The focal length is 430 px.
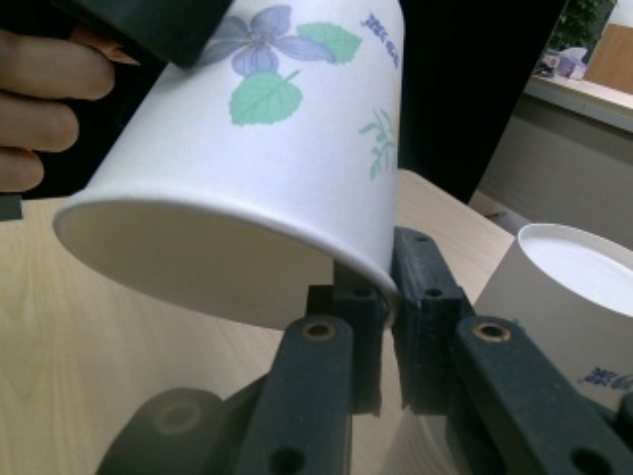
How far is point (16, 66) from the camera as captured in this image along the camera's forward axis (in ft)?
0.438

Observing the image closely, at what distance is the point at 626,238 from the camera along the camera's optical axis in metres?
1.484

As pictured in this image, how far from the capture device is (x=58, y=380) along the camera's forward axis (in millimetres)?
270

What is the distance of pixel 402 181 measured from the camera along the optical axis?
2.108 ft

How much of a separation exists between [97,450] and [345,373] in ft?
0.770

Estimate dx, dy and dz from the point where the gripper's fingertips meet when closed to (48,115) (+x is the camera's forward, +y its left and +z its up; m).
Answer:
(0.036, 0.105, 0.049)

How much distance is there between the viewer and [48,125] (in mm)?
147

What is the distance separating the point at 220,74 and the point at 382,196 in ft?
0.140

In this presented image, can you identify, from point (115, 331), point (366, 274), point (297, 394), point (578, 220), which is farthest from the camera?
point (578, 220)

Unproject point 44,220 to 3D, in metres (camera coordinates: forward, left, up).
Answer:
(0.411, 0.251, 0.015)

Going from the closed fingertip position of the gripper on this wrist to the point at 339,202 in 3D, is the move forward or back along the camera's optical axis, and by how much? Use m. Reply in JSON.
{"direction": "back", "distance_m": 0.029}

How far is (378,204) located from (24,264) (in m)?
0.360

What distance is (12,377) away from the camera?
268mm

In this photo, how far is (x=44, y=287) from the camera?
336mm

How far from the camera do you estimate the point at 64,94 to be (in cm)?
14.8

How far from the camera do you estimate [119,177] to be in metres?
0.079

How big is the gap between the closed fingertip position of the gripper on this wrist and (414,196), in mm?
506

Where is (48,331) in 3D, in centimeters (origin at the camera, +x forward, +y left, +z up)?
(30.2, 18.2, -6.4)

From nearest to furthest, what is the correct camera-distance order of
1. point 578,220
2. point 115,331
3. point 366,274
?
point 366,274 → point 115,331 → point 578,220

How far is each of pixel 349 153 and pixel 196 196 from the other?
0.033 meters

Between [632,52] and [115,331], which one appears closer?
[115,331]

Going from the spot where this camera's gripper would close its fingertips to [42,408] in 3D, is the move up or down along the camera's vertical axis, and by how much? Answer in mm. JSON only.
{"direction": "down", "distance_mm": 90}

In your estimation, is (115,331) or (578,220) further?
(578,220)

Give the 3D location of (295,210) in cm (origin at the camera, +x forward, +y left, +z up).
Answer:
(7.6, 0.4, 0.5)

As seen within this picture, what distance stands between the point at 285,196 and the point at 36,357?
281 mm

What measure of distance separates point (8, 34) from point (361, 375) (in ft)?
0.470

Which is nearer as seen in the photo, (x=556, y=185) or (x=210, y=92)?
(x=210, y=92)
